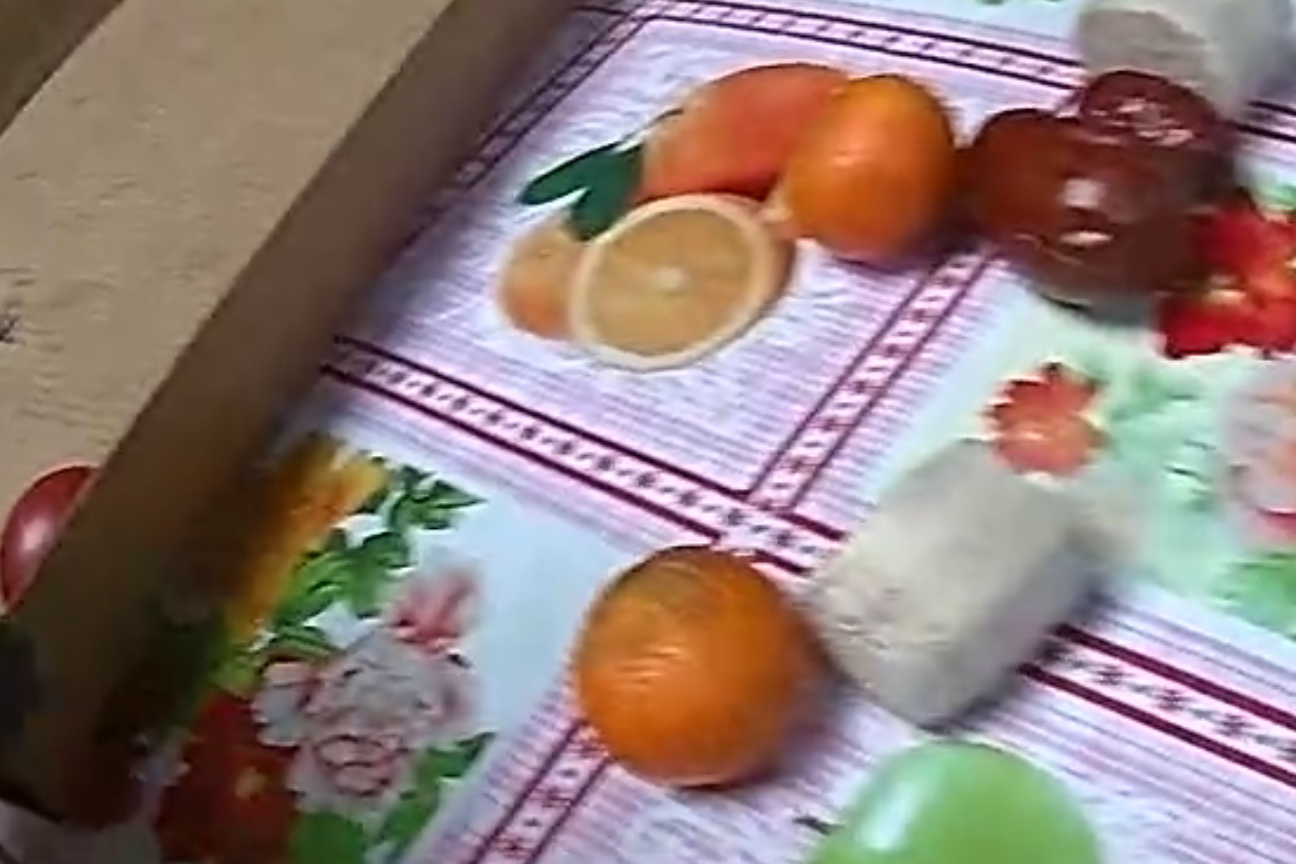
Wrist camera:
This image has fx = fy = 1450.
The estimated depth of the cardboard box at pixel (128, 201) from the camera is 33 centimeters.
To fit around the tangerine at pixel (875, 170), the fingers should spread 3 centimeters.
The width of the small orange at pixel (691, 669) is 3 centimeters.
